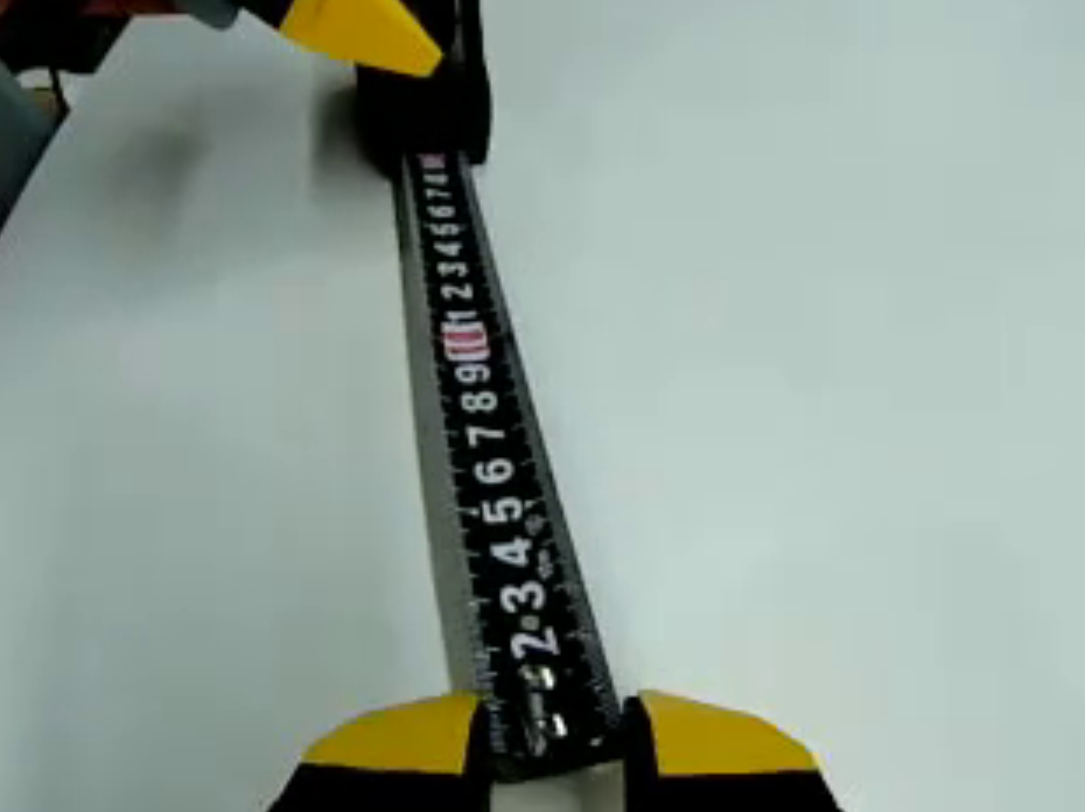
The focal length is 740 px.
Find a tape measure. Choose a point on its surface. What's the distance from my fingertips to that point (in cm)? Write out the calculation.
Where the fingertips would meet: pixel (584, 659), depth ≈ 12.5 cm
Tape measure: pixel (509, 575), depth ≈ 13.2 cm
Ahead = object depth - fingertip depth = 13.2 - 12.5 = 0.7 cm
Right of the fingertips ≈ -1.4 cm
Down from the fingertips ≈ -1.5 cm
Total distance = √(ahead² + right² + down²) = √(0.7² + (-1.4)² + (-1.5)²) = 2.2 cm
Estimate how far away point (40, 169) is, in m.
0.291
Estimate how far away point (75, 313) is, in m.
0.203
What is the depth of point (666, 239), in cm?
21.1
